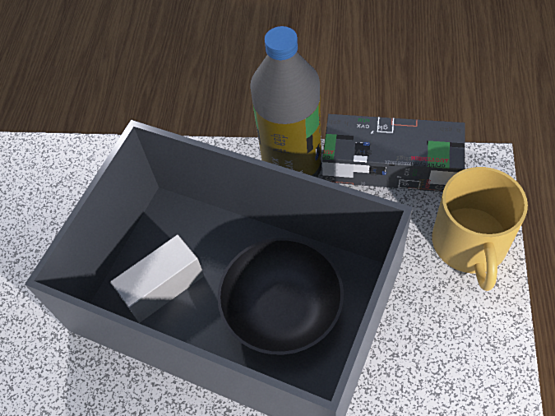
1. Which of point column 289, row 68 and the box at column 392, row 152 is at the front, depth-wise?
point column 289, row 68
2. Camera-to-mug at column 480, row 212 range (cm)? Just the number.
73.7
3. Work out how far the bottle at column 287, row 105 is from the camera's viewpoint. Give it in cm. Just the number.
64.8
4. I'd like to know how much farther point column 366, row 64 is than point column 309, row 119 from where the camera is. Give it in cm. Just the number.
105.6
